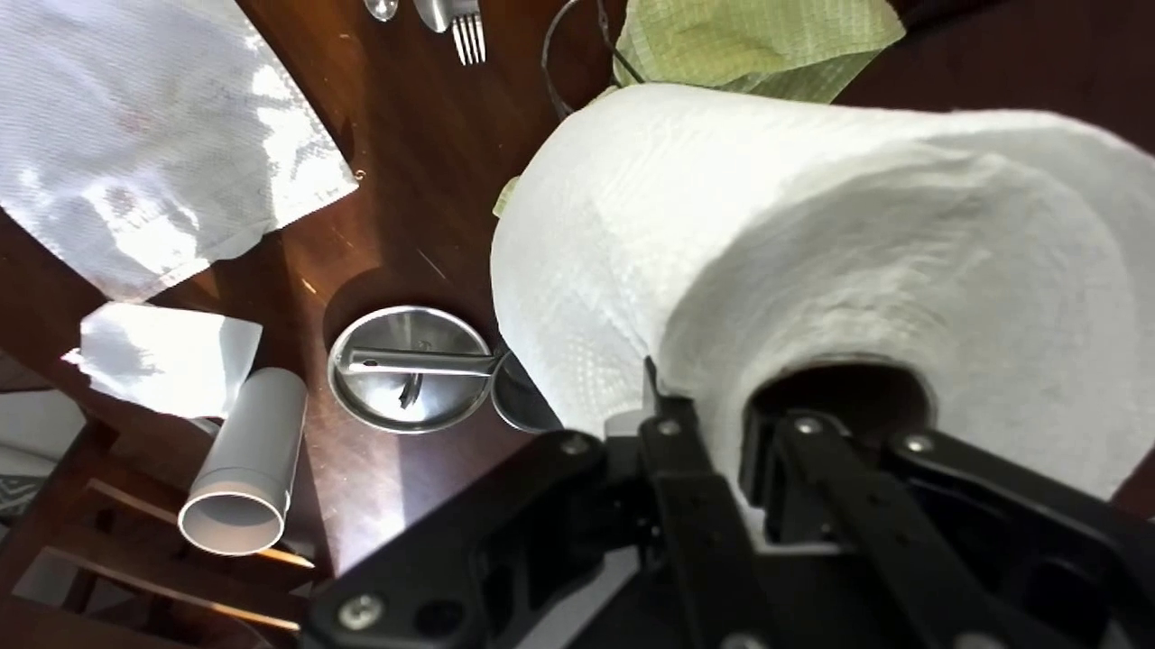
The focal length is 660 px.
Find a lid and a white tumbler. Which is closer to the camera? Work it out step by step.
Lid: at (399, 327), depth ≈ 74.6 cm
White tumbler: at (230, 519), depth ≈ 65.0 cm
Comparison: 65.0 < 74.6
Closer to the camera: white tumbler
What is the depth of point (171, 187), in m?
0.618
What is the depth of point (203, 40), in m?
0.556
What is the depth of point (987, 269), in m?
0.130
